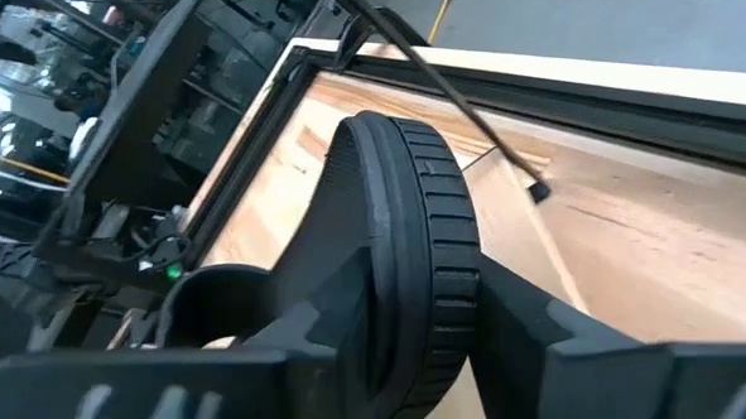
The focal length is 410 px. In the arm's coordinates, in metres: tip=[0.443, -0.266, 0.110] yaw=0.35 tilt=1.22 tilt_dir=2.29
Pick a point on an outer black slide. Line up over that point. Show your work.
Outer black slide: at (393, 268)
Spot straight below the gripper: (597, 364)
Error right in the picture: about 0.008 m, ignoring height (the point only appears left of the landing spot because of the viewpoint)
Error up in the picture: about -0.013 m, ignoring height (the point only appears above the landing spot because of the viewpoint)
Picture right, in the arm's axes = (cos(yaw), sin(yaw)) = (cos(0.35), sin(0.35)) = (0.939, 0.343)
Picture up, in the arm's axes = (-sin(yaw), cos(yaw)) = (-0.343, 0.939)
Move = error right * picture right + error up * picture up = 0.008 * (0.939, 0.343) + (-0.013) * (-0.343, 0.939) = (0.012, -0.009) m
Goal = tip + move = (0.443, -0.266) + (0.012, -0.009) = (0.455, -0.275) m
Distance to move = sqrt(0.012^2 + (-0.009)^2) = 0.015 m
Lined up already (within 0.02 m)? 0.015 < 0.02, so yes
